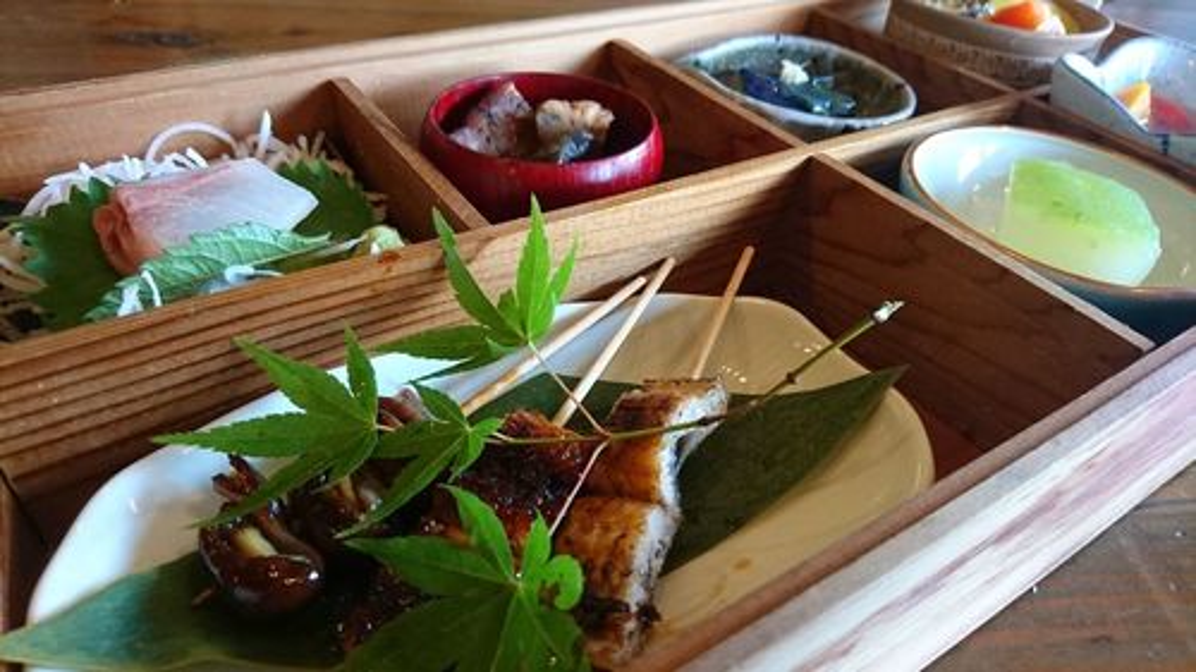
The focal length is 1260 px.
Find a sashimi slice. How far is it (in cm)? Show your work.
Pixel: (194, 209)
Opposite edges: (96, 230), (302, 187)
Apparent size = √((302 - 96)² + (230 - 187)²) = 210 px
Actual size ≈ 5.4 cm
Depth = focal length · actual size / apparent size = 1260 · 5.4 / 210 = 32.4 cm
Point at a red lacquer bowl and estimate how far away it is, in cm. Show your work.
Pixel: (534, 175)
Opposite edges: (419, 147), (663, 147)
Apparent size = 663 - 419 = 244 px
Actual size ≈ 6.7 cm
Depth = focal length · actual size / apparent size = 1260 · 6.7 / 244 = 34.6 cm
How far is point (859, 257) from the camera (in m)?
0.351
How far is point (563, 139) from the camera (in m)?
0.361
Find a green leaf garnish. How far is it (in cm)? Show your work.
Pixel: (204, 264)
Opposite edges: (84, 316), (326, 237)
Apparent size = √((326 - 84)² + (316 - 237)²) = 255 px
Actual size ≈ 6.1 cm
Depth = focal length · actual size / apparent size = 1260 · 6.1 / 255 = 30.1 cm
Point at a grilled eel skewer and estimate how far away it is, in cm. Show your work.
Pixel: (635, 512)
Opposite edges: (594, 663), (670, 381)
Apparent size = √((670 - 594)² + (663 - 381)²) = 292 px
Actual size ≈ 6.4 cm
Depth = focal length · actual size / apparent size = 1260 · 6.4 / 292 = 27.6 cm
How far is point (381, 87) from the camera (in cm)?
38.9
